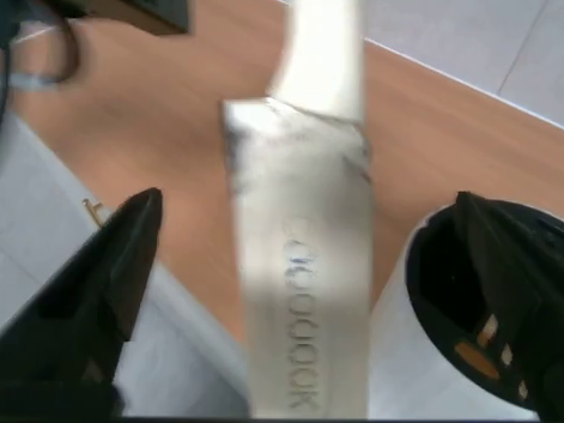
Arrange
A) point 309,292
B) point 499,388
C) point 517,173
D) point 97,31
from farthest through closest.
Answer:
point 97,31
point 517,173
point 499,388
point 309,292

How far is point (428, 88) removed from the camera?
75.2 cm

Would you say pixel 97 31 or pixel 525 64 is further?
pixel 97 31

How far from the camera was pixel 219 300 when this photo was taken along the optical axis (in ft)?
1.535

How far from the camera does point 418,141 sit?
25.63 inches

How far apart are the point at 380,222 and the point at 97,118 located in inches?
20.85

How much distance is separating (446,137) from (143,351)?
111.3 centimetres

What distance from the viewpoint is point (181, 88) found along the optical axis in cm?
75.7

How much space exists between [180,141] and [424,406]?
531mm

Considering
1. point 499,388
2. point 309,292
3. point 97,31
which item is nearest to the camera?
point 309,292

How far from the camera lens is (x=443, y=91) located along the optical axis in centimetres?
74.7

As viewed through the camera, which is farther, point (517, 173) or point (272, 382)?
point (517, 173)

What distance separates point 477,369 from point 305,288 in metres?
0.163

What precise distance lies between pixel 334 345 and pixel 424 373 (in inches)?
6.84

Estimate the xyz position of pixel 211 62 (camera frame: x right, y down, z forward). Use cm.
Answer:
(-14.8, -31.2, 81.8)

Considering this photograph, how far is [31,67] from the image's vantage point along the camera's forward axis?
81.6 cm

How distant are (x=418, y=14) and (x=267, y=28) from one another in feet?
1.169

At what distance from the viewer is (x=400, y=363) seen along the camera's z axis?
287 millimetres

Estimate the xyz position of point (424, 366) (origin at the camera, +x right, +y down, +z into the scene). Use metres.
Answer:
(0.093, 0.101, 0.254)

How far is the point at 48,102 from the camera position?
29.10 inches

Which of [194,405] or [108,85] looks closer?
[108,85]

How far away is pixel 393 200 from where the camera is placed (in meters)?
0.565

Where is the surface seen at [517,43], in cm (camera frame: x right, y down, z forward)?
(38.1, -27.1, 62.5)
